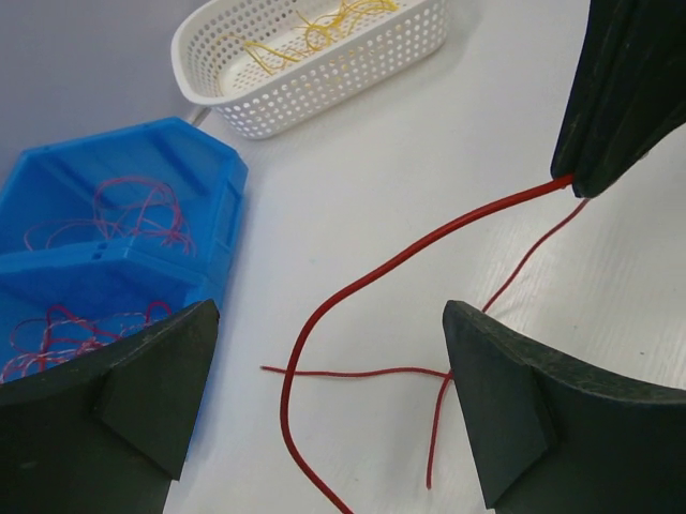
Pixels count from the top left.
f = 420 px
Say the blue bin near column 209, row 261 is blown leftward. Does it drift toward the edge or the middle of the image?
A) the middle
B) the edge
B
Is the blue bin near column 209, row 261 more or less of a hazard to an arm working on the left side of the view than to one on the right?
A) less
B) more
B
